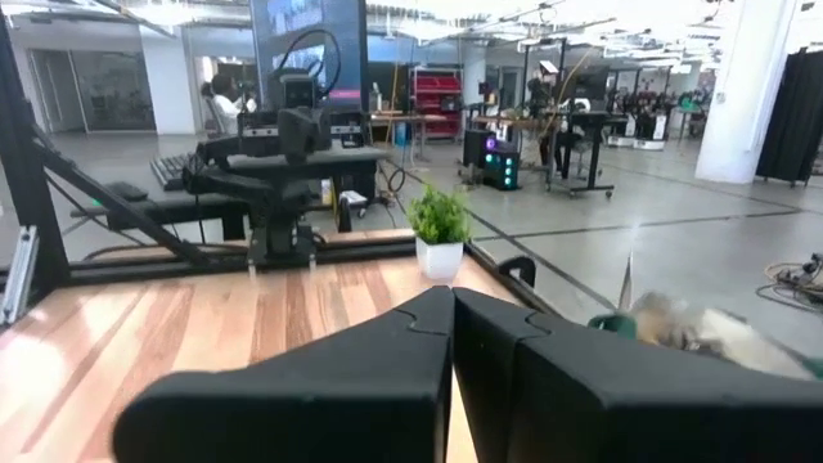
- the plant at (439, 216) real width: 97 millimeters
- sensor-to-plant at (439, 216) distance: 690 millimeters
